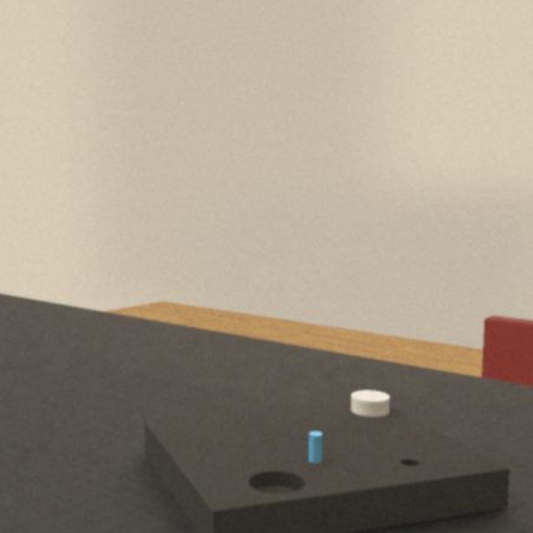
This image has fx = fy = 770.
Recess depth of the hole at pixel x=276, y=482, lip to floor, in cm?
0.8 cm.

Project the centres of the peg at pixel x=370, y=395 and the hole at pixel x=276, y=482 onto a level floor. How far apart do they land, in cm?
13.7 cm.

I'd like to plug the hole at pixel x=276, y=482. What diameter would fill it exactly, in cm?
2.9 cm.

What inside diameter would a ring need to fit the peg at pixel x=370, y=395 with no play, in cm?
2.4 cm.

